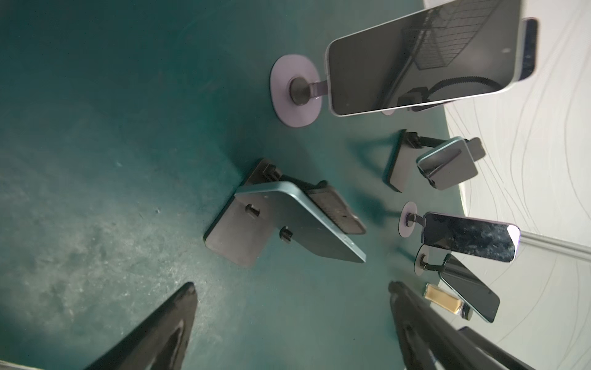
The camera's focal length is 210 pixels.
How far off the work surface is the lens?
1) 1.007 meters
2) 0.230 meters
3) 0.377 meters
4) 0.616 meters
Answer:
2) 0.230 meters
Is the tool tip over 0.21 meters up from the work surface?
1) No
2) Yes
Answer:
1) No
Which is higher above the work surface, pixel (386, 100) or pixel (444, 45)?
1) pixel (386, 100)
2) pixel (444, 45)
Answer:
2) pixel (444, 45)
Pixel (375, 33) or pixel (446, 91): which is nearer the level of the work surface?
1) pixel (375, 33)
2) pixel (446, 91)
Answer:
1) pixel (375, 33)
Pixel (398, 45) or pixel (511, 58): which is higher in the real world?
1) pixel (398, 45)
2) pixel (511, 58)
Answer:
2) pixel (511, 58)
